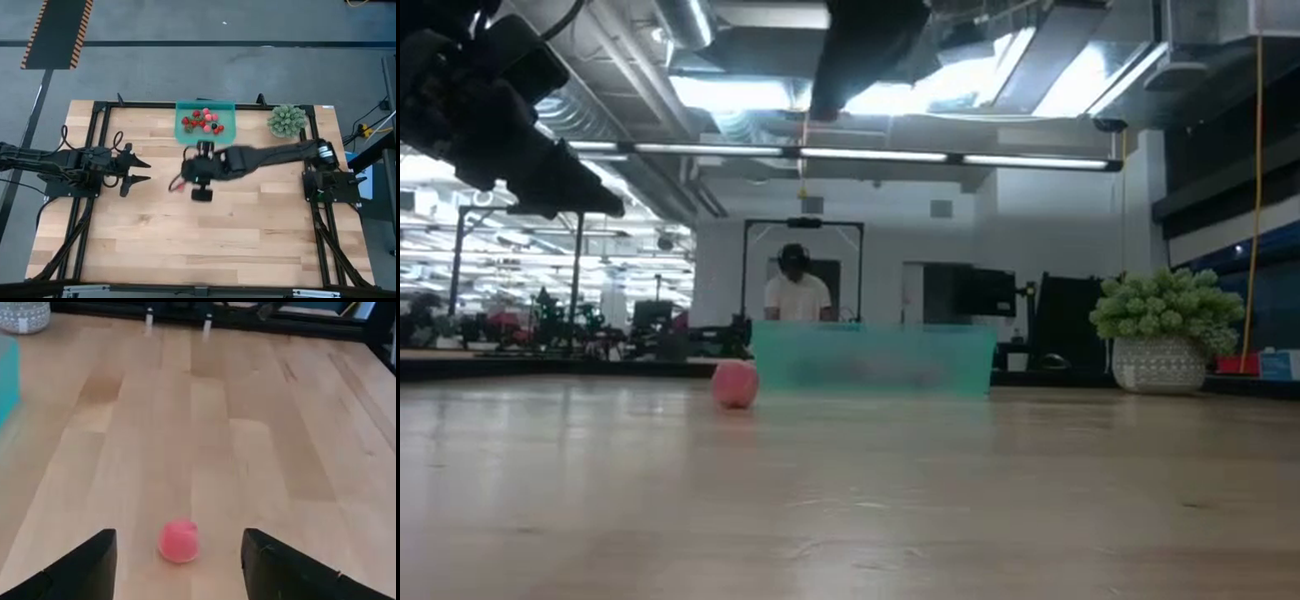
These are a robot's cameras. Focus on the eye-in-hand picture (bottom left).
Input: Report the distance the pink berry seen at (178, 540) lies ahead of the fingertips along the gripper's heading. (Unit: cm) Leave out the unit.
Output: 13.3
